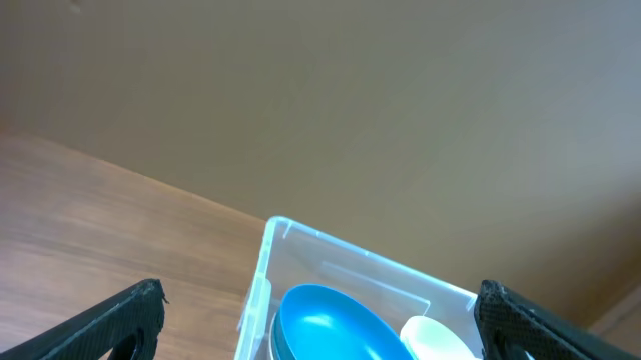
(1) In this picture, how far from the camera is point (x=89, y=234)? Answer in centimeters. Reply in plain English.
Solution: In camera coordinates, point (x=89, y=234) has a depth of 44.7 centimeters.
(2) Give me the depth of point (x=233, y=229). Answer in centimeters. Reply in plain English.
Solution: Looking through the camera, point (x=233, y=229) is about 61.5 centimeters away.
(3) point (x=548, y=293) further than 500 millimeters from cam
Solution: yes
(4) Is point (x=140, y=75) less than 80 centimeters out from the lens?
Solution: yes
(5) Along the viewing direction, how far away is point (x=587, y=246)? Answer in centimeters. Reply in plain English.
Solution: Measured from the camera, point (x=587, y=246) is 82.3 centimeters away.
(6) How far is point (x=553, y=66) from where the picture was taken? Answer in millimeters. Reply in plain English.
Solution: In this image, the depth of point (x=553, y=66) is roughly 615 millimeters.
